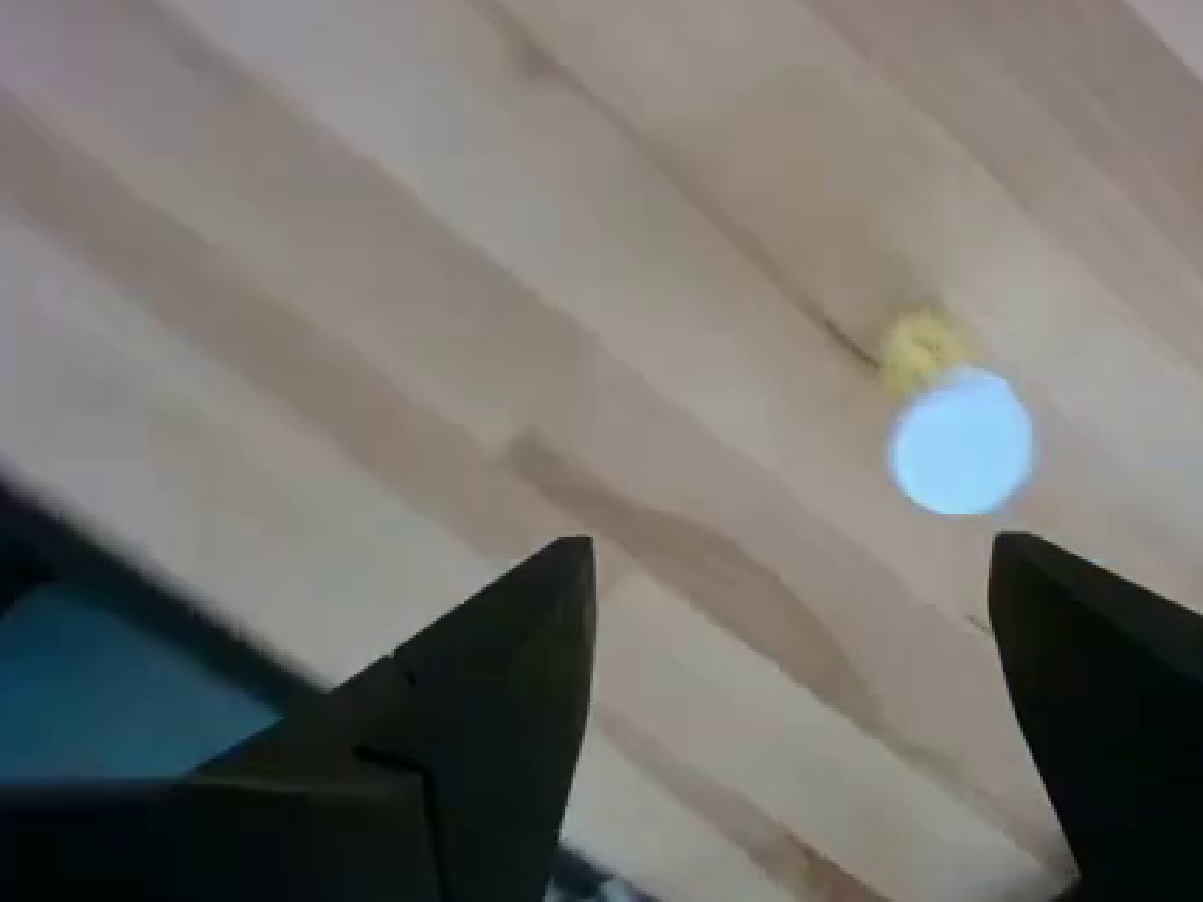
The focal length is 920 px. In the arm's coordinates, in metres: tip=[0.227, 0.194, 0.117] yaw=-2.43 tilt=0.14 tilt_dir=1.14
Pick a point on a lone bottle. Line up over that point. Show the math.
Lone bottle: pixel (962, 448)
Spot straight below the gripper: (839, 306)
Gap right in the picture ≈ 0.025 m
Gap up in the picture ≈ -0.008 m
Picture right, in the arm's axes = (cos(yaw), sin(yaw)) = (cos(-2.43), sin(-2.43)) = (-0.757, -0.653)
Picture up, in the arm's axes = (-sin(yaw), cos(yaw)) = (0.653, -0.757)
Move = gap right * picture right + gap up * picture up = 0.025 * (-0.757, -0.653) + (-0.008) * (0.653, -0.757) = (-0.024, -0.010) m
Target = tip + move = (0.227, 0.194) + (-0.024, -0.010) = (0.203, 0.184) m
Distance to move = sqrt((-0.024)^2 + (-0.010)^2) = 0.026 m
Already lined up (within 0.02 m)? 0.026 >= 0.02, so no
